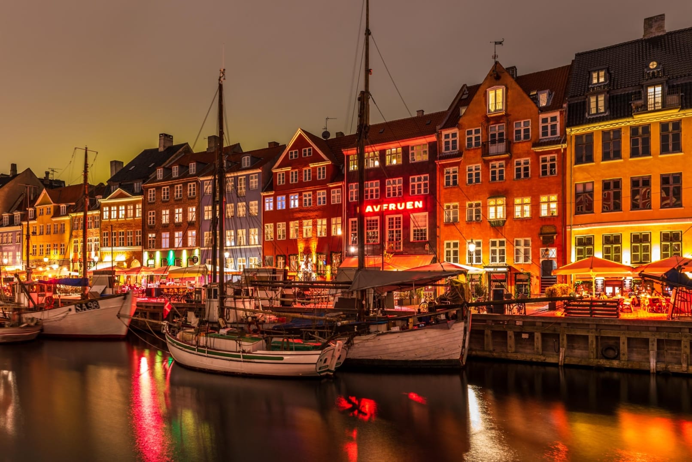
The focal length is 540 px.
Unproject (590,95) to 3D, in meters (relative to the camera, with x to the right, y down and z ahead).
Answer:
(15.49, -8.57, 34.19)

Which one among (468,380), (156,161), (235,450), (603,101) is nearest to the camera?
(235,450)

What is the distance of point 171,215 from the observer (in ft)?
195

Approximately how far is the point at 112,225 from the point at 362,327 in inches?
1994

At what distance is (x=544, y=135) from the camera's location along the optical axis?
1415 inches

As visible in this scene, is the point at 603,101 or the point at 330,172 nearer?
the point at 603,101

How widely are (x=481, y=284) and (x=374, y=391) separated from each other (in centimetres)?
1577

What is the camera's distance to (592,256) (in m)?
32.5

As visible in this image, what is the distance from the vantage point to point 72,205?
6994 centimetres

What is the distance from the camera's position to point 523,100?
1448 inches

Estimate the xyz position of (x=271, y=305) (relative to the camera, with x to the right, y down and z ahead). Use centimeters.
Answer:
(-444, 447, 3231)

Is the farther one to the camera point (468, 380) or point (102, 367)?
point (102, 367)

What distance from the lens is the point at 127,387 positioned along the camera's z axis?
22344 mm

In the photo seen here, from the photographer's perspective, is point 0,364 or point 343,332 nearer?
point 343,332

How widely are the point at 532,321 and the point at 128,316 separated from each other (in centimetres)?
2373

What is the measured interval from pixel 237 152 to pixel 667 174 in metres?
43.2

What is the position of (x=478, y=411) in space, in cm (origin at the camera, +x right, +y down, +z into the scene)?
(442, 606, 1803)

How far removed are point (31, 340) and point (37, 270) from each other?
30.5 m

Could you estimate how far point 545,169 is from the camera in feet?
117

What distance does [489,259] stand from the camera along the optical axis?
121ft

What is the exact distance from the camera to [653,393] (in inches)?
770

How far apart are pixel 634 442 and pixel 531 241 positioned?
21556 millimetres

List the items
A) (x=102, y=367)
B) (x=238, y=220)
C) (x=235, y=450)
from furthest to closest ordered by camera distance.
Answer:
(x=238, y=220)
(x=102, y=367)
(x=235, y=450)
